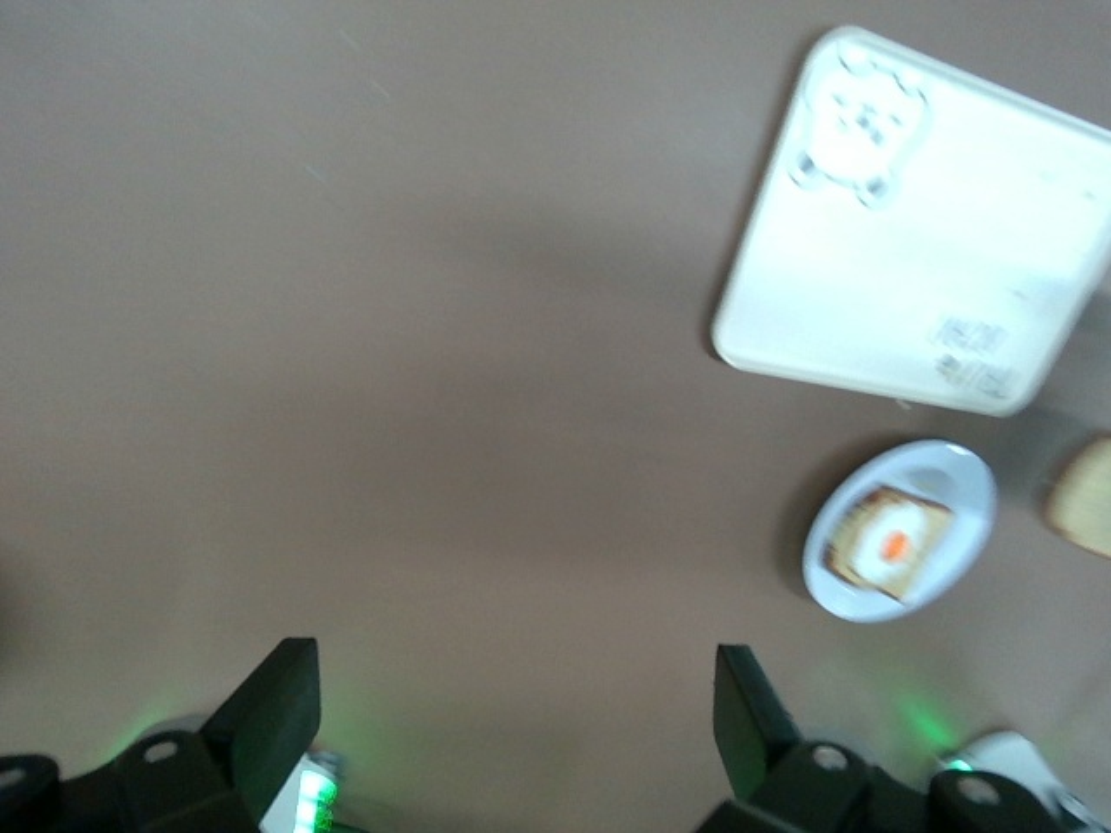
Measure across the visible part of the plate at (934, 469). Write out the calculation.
Real size ~ 21.8 cm
Edge pixels: (825, 607), (976, 456)
Apparent size = sqrt((976 - 825)**2 + (607 - 456)**2) = 214 px
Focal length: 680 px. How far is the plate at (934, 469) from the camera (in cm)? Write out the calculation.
Depth = focal length * real size / apparent size = 680 * 21.8 / 214 = 69.3 cm
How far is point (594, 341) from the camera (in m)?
0.556
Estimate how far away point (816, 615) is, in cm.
77.5
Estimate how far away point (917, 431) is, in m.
0.693
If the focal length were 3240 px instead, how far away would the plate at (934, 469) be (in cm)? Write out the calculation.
Depth = focal length * real size / apparent size = 3240 * 21.8 / 214 = 330.1 cm
